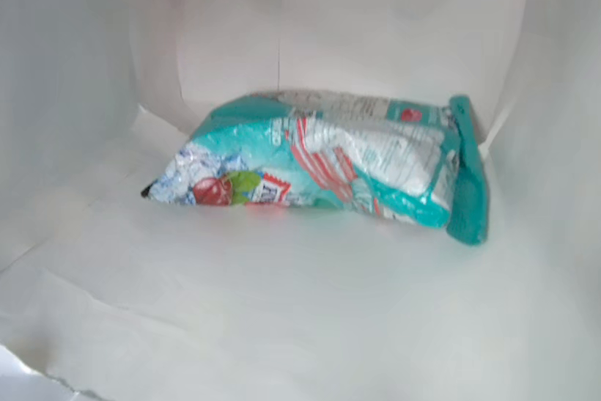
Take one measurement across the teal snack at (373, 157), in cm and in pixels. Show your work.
True span ≈ 13.7 cm
Edges: (193, 133), (484, 173)
Span in pixels = √((484 − 193)² + (173 − 133)²) = 294 px
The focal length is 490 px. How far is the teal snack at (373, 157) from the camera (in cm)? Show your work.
Distance from the camera = focal length × true span / span in pixels = 490 × 13.7 / 294 = 22.8 cm
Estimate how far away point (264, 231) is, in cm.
23.1
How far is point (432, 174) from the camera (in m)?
0.21
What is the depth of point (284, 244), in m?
0.22
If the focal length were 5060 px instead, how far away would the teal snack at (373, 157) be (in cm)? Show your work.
Distance from the camera = focal length × true span / span in pixels = 5060 × 13.7 / 294 = 235.8 cm
